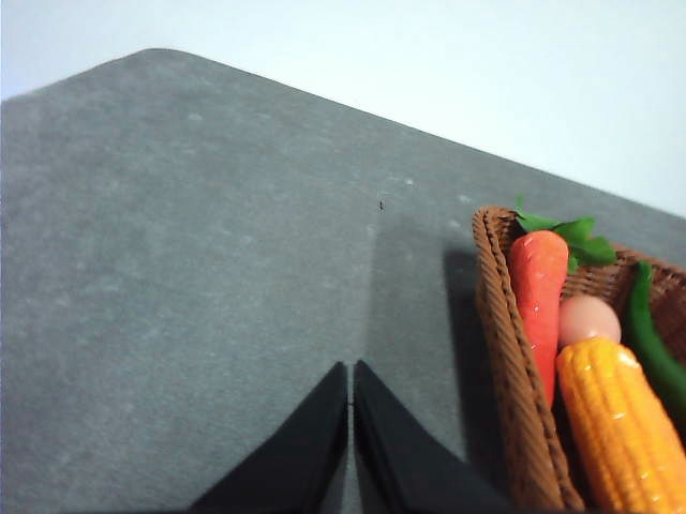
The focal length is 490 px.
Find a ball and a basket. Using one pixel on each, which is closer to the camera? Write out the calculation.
Ball: pixel (588, 319), depth ≈ 32.3 cm
Basket: pixel (515, 397), depth ≈ 22.5 cm
Comparison: 22.5 < 32.3
Answer: basket
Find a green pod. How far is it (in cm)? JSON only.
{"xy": [656, 343], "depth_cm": 35.1}
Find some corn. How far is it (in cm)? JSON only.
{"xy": [622, 429], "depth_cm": 23.9}
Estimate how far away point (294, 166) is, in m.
0.505
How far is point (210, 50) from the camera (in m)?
0.712
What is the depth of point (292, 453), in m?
0.081
